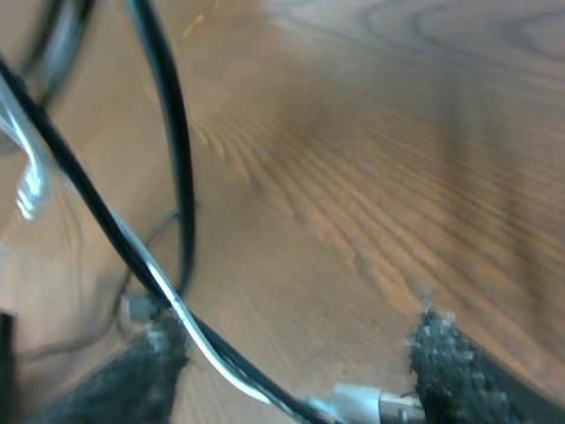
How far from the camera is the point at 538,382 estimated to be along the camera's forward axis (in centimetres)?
18.5

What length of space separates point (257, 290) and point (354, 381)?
11.7cm

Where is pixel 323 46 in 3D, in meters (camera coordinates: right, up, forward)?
(0.052, 0.211, 0.484)

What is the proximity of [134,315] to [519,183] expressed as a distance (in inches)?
14.61

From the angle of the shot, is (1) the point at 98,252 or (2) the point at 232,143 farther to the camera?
(1) the point at 98,252

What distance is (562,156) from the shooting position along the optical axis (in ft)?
0.777

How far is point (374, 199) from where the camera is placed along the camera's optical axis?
0.998ft

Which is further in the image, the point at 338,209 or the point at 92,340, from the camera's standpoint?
the point at 92,340

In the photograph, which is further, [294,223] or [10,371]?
[10,371]

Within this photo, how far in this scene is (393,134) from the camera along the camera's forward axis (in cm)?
33.0

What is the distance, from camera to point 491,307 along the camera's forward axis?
214 mm

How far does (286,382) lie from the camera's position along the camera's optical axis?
0.263 meters

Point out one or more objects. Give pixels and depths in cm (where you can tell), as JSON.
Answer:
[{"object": "silver plug", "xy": [370, 404], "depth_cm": 22.3}, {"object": "black cable", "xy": [180, 153]}]

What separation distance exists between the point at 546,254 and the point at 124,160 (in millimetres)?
623

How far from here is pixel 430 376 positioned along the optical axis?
0.083 metres

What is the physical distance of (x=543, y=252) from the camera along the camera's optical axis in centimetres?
21.4

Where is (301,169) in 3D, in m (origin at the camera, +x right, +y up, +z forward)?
(0.019, 0.042, 0.376)

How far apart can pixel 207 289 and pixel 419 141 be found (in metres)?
0.229
